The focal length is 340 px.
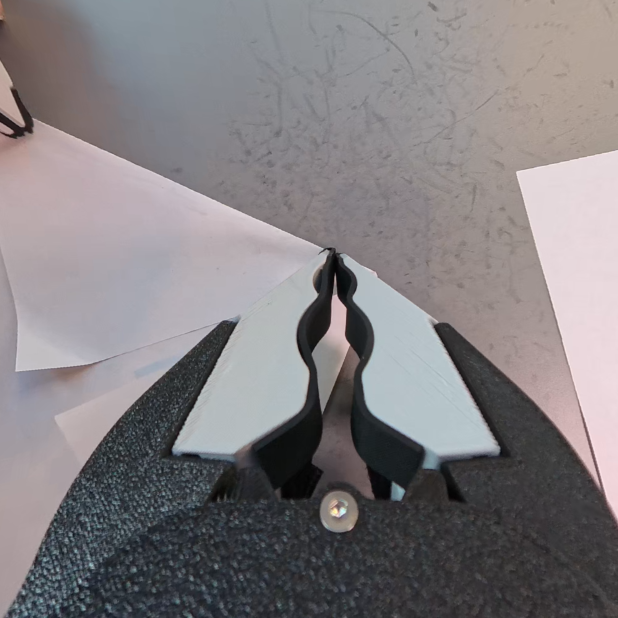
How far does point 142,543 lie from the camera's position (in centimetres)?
5.2

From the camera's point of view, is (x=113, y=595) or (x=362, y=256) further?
(x=362, y=256)

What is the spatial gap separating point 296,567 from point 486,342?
13.1cm

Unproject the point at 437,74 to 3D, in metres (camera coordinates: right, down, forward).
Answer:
(0.063, -0.113, 0.152)

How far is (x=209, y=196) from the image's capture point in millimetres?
156

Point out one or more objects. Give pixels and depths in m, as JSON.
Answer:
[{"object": "grey scratched bench", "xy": [371, 66], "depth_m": 0.154}]

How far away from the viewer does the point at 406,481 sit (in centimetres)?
7.0

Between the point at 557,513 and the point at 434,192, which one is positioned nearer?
the point at 557,513

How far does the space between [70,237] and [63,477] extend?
102 millimetres

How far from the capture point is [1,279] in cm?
15.9

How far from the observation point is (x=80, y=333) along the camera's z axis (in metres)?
0.157

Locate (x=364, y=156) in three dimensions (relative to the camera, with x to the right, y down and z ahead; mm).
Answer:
(28, -72, 153)

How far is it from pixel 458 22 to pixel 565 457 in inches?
7.59

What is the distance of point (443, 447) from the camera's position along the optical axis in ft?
0.211

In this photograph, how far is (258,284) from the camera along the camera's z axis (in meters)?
0.154

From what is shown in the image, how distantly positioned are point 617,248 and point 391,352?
0.143m

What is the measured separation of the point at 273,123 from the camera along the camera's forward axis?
0.155 metres
